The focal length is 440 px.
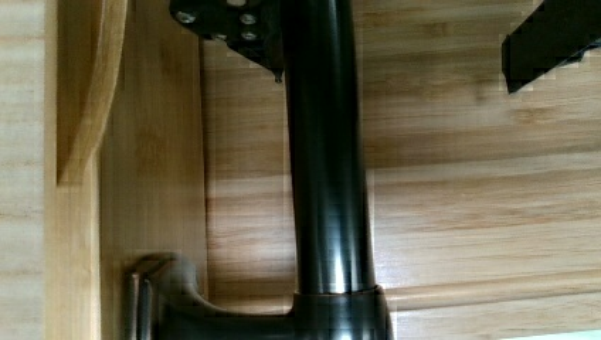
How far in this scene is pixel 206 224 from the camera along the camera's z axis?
18.9 centimetres

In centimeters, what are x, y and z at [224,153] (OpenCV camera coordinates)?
(-3.7, -0.5, 19.4)

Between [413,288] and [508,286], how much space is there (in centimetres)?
4.1

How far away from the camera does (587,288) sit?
0.187m

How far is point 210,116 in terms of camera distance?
0.196 meters

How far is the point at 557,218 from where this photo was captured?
19.0 centimetres

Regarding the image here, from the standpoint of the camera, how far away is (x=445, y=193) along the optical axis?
19.2 cm

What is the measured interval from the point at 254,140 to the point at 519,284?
0.428 ft

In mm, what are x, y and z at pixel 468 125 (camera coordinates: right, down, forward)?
(72, -18, 195)

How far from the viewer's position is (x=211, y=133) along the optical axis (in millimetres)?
195

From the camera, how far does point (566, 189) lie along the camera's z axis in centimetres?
19.1

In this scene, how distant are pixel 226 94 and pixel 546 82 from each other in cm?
14.3

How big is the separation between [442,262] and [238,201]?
0.093 metres

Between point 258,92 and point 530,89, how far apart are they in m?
0.121

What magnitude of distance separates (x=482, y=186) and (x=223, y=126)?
0.385 ft

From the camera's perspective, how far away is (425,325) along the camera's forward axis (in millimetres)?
187

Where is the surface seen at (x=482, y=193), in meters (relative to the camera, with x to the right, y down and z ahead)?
(0.077, 0.012, 0.192)

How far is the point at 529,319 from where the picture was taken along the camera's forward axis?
188 millimetres
